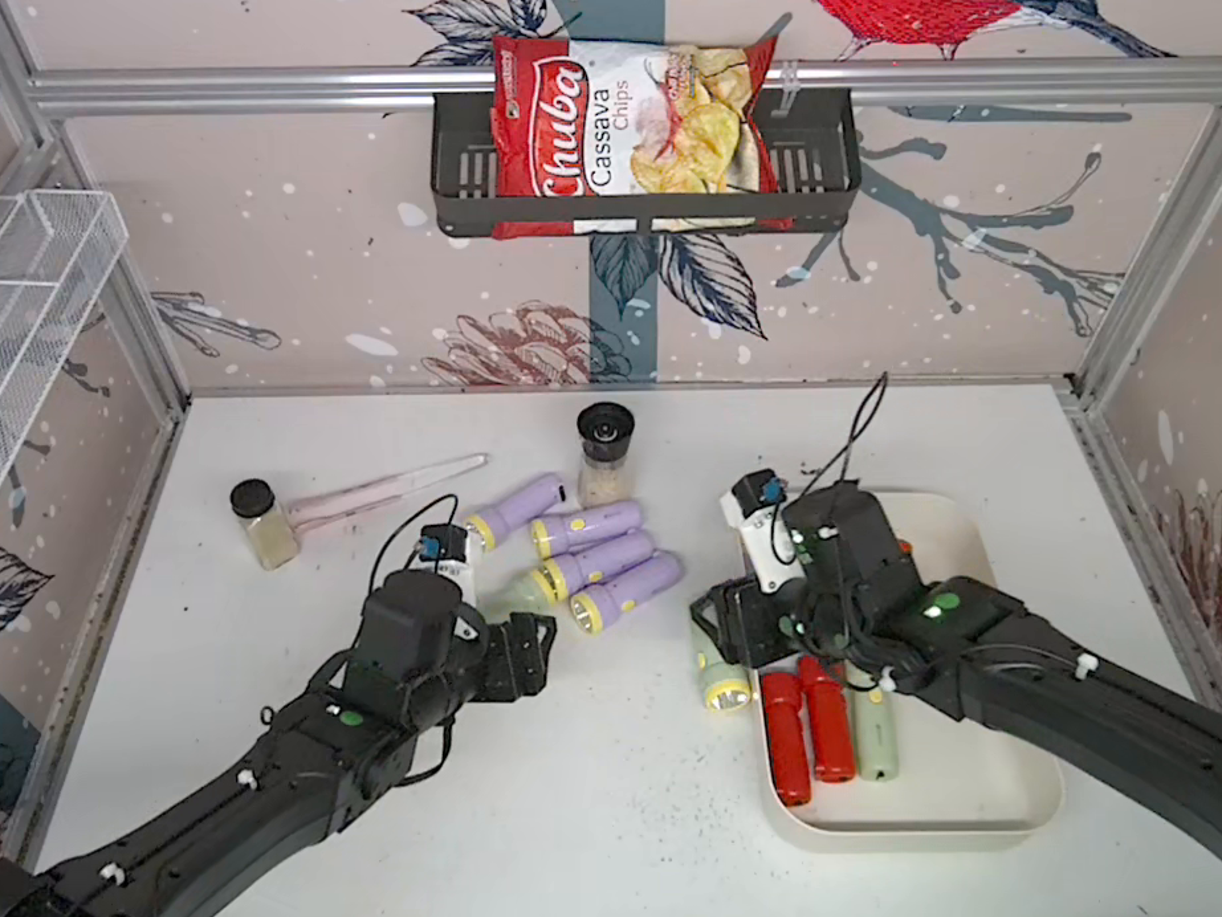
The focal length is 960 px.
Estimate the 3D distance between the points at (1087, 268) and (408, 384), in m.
0.85
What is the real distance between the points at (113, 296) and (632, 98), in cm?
66.0
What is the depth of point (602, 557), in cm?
103.7
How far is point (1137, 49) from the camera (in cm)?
95.0
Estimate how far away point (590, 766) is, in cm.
91.4
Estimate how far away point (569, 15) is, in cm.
93.3
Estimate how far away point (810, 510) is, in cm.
66.5
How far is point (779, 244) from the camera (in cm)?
113.2
